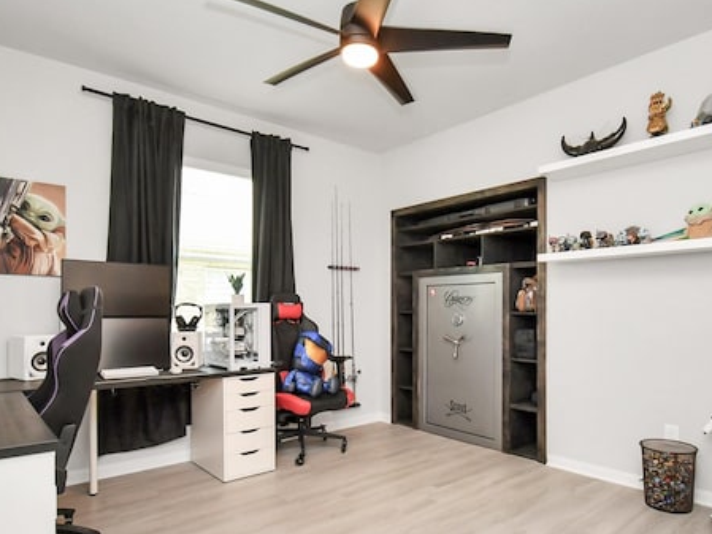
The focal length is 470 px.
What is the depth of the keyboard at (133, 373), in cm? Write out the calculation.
Opposite edges: (99, 375), (160, 371)
Physical span ≈ 38.1 cm
Apparent span = √((160 − 99)² + (375 − 371)²) = 61 px
Distance from the camera = focal length × physical span ÷ apparent span = 470 × 38.1 ÷ 61 = 293.6 cm
